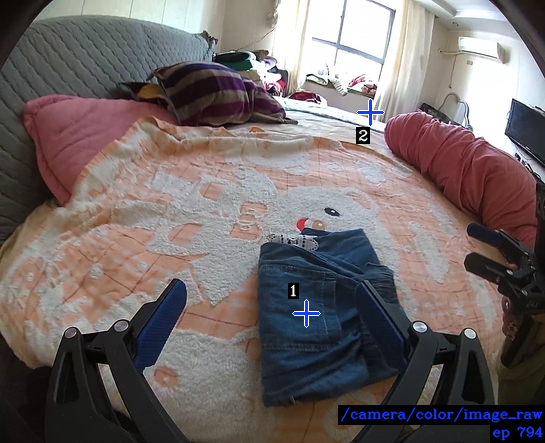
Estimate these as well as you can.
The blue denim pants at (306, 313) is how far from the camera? 190 millimetres
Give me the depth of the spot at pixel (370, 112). 2429 millimetres
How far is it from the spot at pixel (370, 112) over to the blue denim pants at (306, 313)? 3133 millimetres
